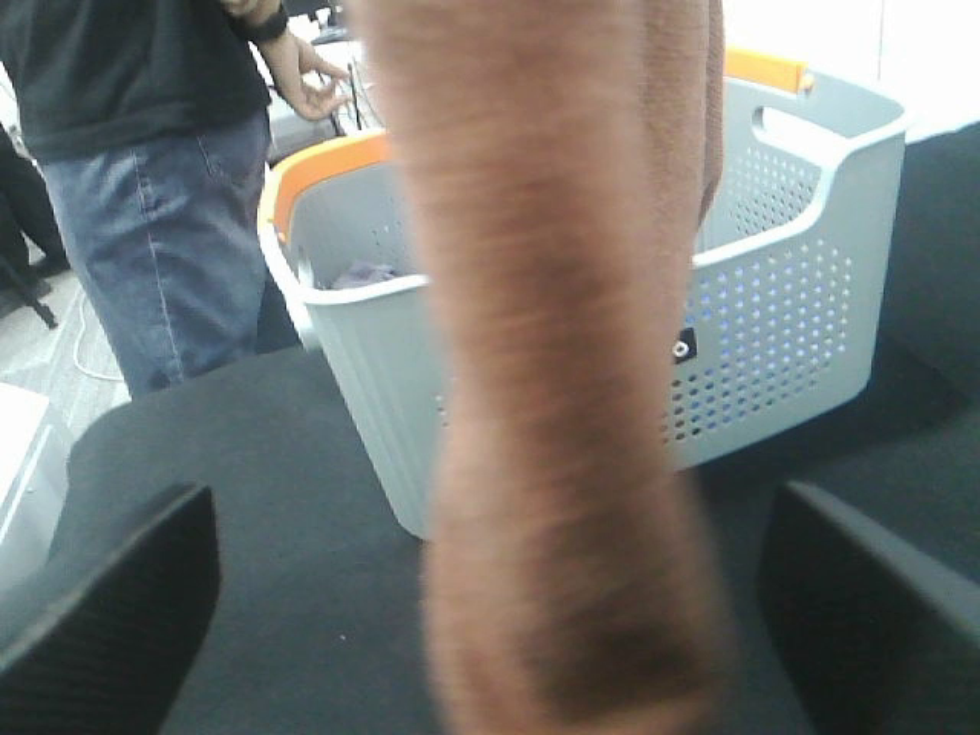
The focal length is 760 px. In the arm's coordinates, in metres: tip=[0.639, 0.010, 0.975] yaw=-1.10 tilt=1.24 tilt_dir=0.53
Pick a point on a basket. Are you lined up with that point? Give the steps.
Basket: pixel (797, 307)
Spot straight below the gripper: below the image
Offset right in the image: about 0.128 m
Offset up in the image: about 0.216 m
Image right, in the arm's axes = (cos(yaw), sin(yaw)) = (cos(-1.10), sin(-1.10)) = (0.454, -0.891)
Image up, in the arm's axes = (-sin(yaw), cos(yaw)) = (0.891, 0.454)
Move = offset right * image right + offset up * image up = 0.128 * (0.454, -0.891) + 0.216 * (0.891, 0.454) = (0.251, -0.016) m
New position = tip + move = (0.639, 0.010) + (0.251, -0.016) = (0.890, -0.006) m
Distance to move = sqrt(0.251^2 + (-0.016)^2) = 0.252 m
Lined up (within 0.02 m)? 0.252 >= 0.02, so no
